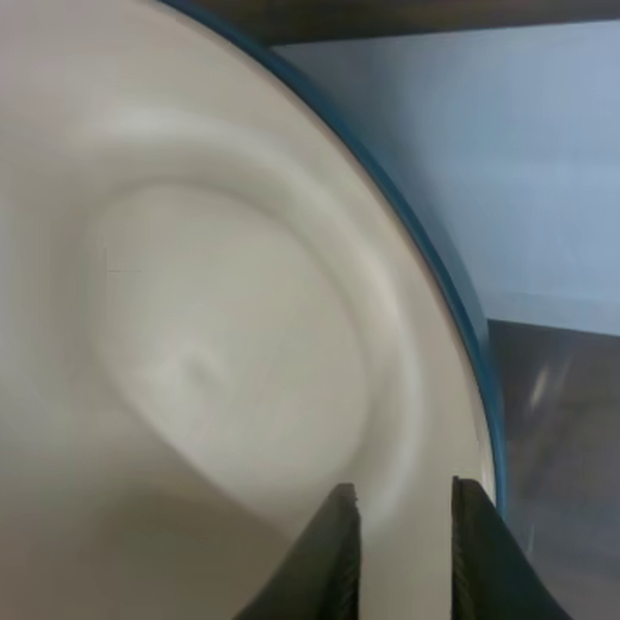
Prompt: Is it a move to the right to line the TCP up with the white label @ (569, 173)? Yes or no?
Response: Yes

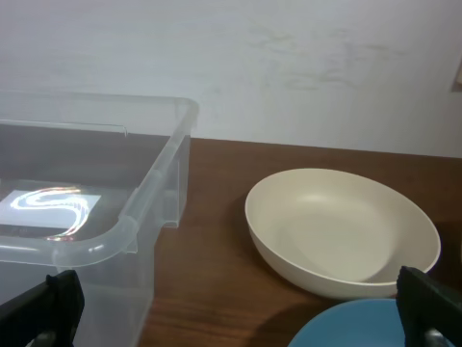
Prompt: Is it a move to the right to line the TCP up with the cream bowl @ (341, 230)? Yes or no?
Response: Yes

